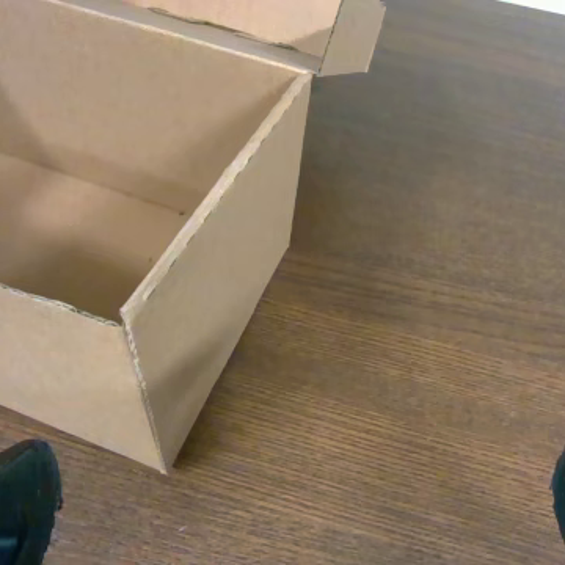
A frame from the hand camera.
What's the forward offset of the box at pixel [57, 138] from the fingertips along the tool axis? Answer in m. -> 0.205m
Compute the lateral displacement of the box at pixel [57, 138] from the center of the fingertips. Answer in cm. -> left by 13.6cm
